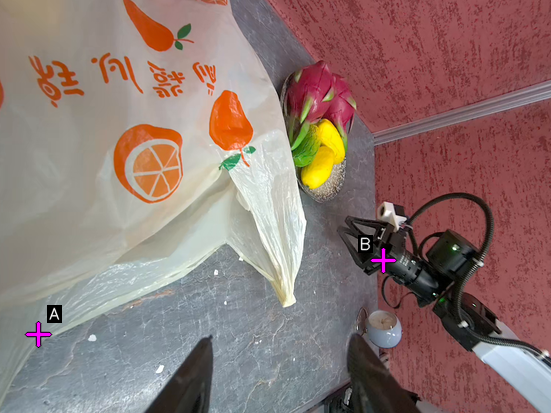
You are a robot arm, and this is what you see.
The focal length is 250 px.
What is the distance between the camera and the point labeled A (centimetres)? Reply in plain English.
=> About 20.5 centimeters.
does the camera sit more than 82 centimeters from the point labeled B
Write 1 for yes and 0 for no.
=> 0
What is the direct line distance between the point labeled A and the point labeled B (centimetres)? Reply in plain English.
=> About 44.6 centimeters.
